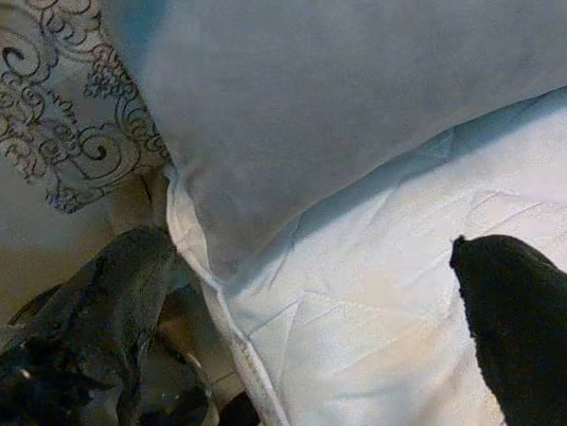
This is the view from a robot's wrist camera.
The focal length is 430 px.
Input: camera to the pillow @ 368,70 distance pls
[centimeters]
Output: 21.0 cm
Input: camera to the spot at 48,86 distance pls
[centimeters]
Output: 28.9 cm
Input: camera to the spot at 137,54 distance pls
[centimeters]
Output: 22.3 cm
Input: camera to the spot at 95,337 distance pls
[centimeters]
Output: 6.6 cm
Input: camera to the spot at 175,32 distance pls
[centimeters]
Output: 20.7 cm
Input: camera to the spot at 261,189 distance pls
[centimeters]
Output: 24.3 cm
Input: Depth estimate for the spot at 161,31, please. [centimeters]
Output: 21.0 cm
